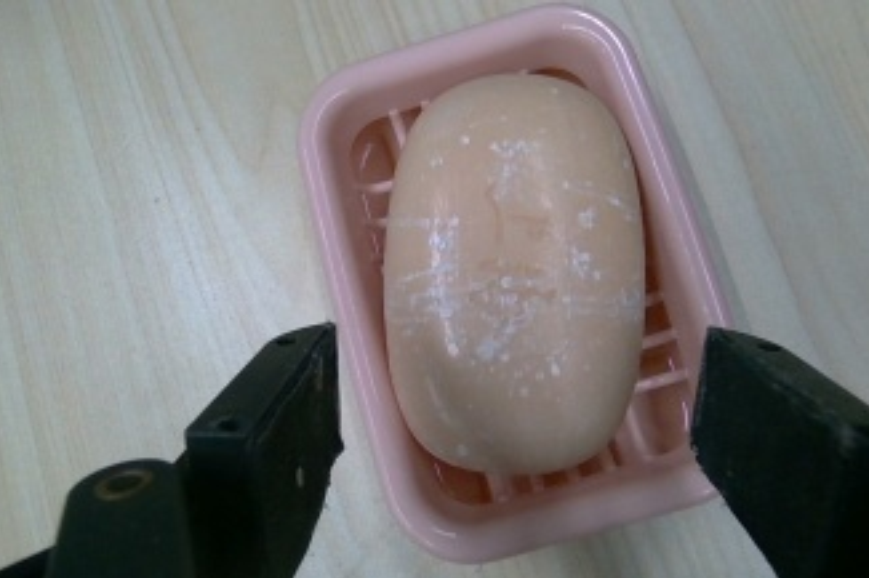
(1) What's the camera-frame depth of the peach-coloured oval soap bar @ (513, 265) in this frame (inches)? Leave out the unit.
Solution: 4.7
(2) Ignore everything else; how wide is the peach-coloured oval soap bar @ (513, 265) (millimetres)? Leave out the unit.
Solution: 56
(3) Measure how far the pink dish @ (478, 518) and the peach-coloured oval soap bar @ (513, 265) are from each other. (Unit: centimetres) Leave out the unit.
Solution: 5.5
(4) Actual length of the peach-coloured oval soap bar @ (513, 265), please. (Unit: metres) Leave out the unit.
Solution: 0.089
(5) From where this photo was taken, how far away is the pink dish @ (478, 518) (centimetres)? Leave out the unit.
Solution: 12.5
